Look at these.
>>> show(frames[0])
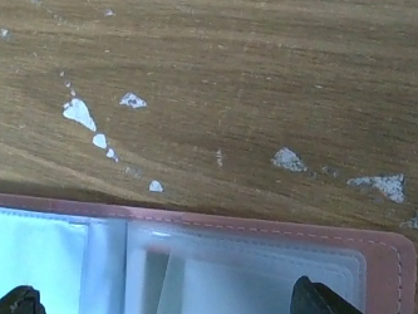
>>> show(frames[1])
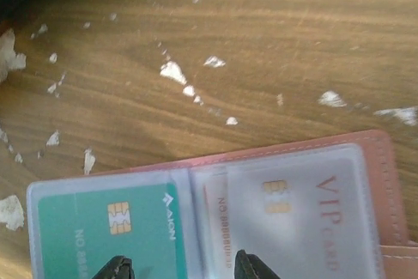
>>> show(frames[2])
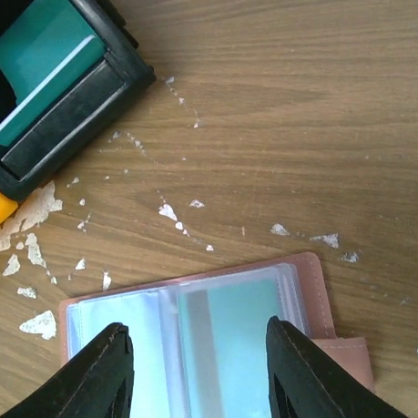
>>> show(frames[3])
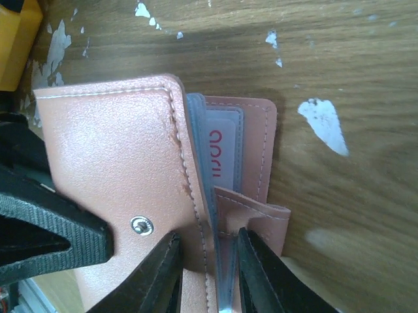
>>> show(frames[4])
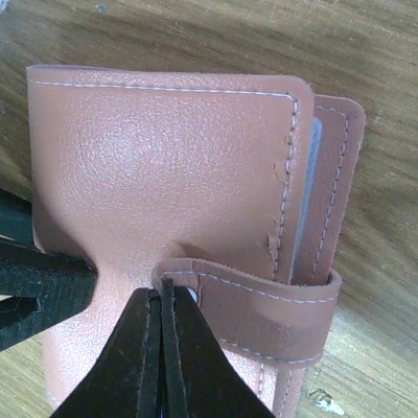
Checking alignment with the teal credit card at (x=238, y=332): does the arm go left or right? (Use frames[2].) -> right
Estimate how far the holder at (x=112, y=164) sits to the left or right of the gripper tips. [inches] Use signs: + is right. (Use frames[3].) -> -1.3
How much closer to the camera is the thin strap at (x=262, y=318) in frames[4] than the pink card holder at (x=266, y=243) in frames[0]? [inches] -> 1.2
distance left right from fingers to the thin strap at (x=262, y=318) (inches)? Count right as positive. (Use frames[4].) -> 0.9
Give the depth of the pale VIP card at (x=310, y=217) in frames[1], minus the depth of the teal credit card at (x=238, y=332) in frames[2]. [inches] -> -2.0
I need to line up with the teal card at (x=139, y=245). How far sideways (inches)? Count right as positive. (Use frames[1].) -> -0.6
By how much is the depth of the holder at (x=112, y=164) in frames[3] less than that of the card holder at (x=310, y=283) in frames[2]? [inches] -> 3.2
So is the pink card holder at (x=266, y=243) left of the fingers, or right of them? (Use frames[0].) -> right
